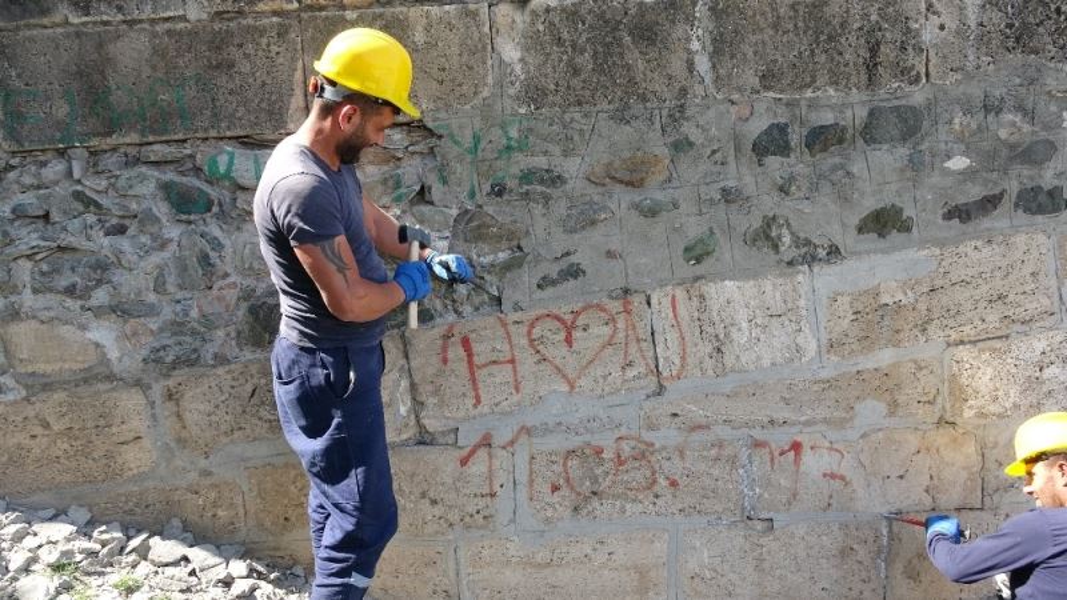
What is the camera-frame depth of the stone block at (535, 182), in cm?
356.2
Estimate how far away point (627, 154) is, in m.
3.572
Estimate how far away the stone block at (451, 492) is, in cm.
366.6
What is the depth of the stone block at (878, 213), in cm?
369.5
